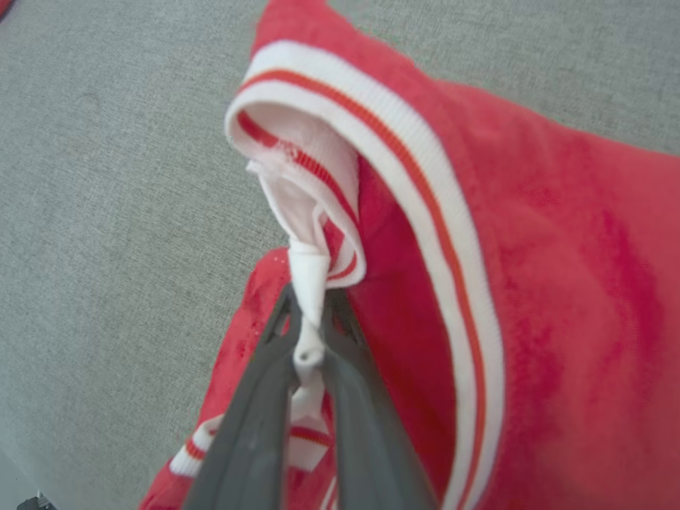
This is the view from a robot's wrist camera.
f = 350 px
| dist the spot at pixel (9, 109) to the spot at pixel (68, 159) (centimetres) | 8.2 |
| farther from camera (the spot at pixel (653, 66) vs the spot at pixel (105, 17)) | spot at pixel (105, 17) |
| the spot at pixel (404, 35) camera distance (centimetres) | 15.6 |
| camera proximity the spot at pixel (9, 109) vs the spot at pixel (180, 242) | spot at pixel (180, 242) |
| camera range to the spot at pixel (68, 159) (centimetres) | 18.6 |
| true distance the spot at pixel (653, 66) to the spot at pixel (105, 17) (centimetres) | 28.0 |
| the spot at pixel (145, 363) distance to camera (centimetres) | 14.8 |
